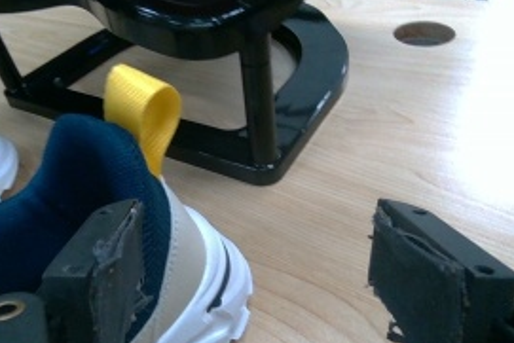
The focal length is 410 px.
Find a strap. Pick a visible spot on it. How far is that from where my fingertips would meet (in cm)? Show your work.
Where the fingertips would meet: pixel (253, 227), depth ≈ 11.2 cm
Strap: pixel (143, 99), depth ≈ 12.9 cm
Forward = object depth − fingertip depth = 12.9 − 11.2 = 1.7 cm
Right of the fingertips ≈ -3.3 cm
Down from the fingertips ≈ -3.9 cm
Total distance = √(forward² + right² + down²) = √(1.7² + (-3.3)² + (-3.9)²) = 5.4 cm
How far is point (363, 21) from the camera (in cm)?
38.7
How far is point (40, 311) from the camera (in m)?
0.065
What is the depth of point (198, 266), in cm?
16.0
